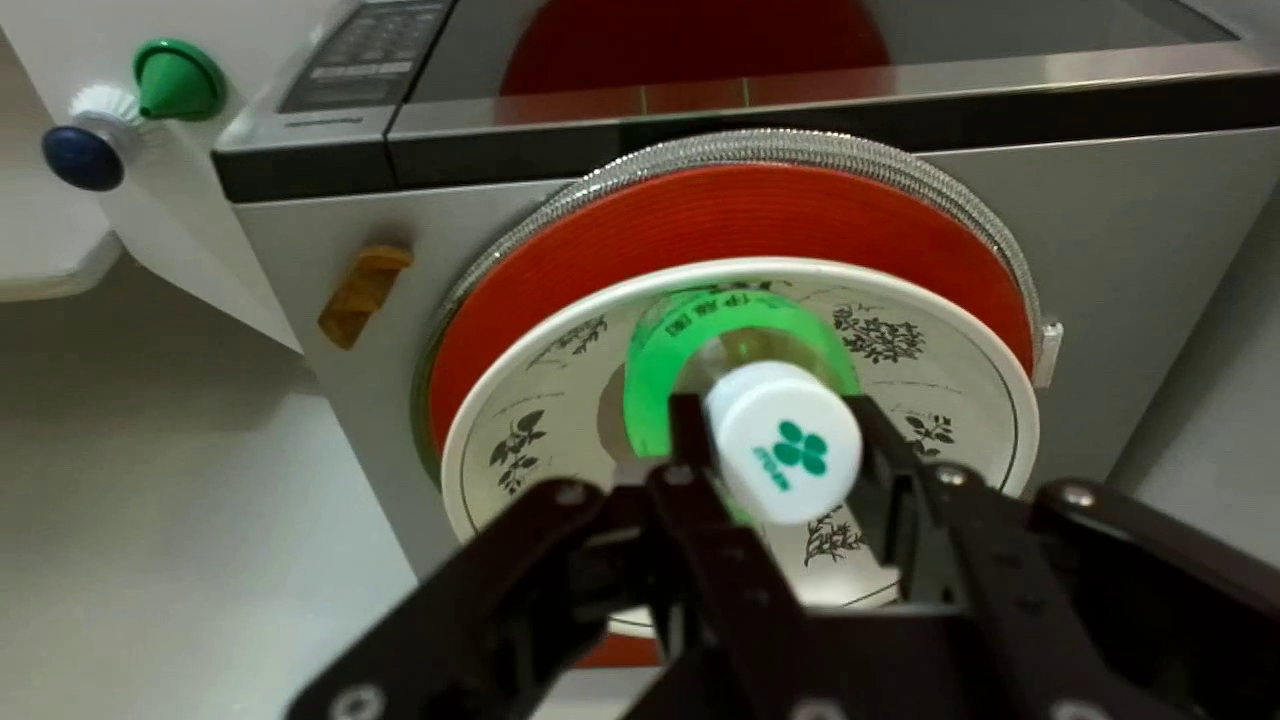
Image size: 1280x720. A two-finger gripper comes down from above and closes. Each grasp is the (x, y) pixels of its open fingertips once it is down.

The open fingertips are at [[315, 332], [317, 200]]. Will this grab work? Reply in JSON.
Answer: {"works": false, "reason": "slips"}

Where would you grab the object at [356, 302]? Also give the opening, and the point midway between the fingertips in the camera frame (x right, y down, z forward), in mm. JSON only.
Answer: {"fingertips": [[327, 261], [404, 303]], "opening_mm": 45, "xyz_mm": [-150, -43, 400]}

